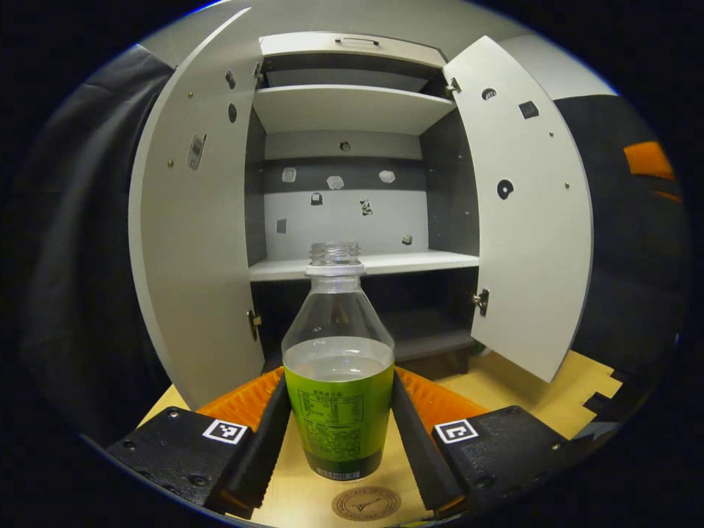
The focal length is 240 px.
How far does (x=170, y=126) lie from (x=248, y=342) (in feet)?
1.117

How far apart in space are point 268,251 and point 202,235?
1.339 feet

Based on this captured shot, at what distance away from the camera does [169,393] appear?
35.8 cm

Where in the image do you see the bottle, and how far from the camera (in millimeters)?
[338, 367], 103 millimeters

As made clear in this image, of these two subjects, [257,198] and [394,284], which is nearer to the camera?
[257,198]

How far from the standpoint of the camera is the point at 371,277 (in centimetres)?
63.3

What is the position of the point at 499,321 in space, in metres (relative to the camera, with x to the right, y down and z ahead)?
(0.286, 0.124, 0.377)

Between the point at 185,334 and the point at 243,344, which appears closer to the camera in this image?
the point at 185,334

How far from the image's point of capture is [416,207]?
688mm

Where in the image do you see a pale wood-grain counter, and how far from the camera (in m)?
[518, 381], 0.404 m

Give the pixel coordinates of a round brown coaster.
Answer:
[367,503]

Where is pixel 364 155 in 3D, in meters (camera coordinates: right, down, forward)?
(0.041, -0.364, 0.628)

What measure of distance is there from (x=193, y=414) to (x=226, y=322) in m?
0.213

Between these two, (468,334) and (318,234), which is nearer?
(468,334)

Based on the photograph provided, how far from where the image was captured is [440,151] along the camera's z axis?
0.550 m

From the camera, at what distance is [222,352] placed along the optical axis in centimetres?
22.6

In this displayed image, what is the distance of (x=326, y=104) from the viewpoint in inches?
17.59

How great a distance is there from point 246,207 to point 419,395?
44.4cm

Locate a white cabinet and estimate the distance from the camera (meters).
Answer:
[350, 109], 0.483 meters

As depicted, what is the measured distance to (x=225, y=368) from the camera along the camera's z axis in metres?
0.223

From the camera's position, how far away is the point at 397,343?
46.6cm
